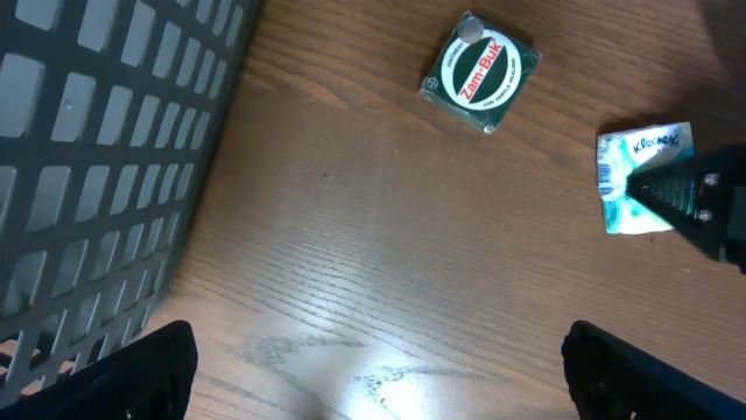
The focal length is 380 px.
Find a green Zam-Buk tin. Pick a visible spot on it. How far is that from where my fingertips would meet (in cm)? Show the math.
Where the fingertips would meet: at (372, 345), depth: about 9.5 cm
Green Zam-Buk tin: at (485, 64), depth: about 26.3 cm
Ahead = object depth - fingertip depth = 26.3 - 9.5 = 16.8 cm
Right of the fingertips: about 7.7 cm
Down from the fingertips: about -13.6 cm
Distance = sqrt(ahead^2 + right^2 + down^2) = sqrt(16.8^2 + 7.7^2 + (-13.6)^2) = 22.9 cm
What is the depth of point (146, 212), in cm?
22.0
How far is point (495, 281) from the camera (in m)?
0.30
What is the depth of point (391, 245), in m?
0.31
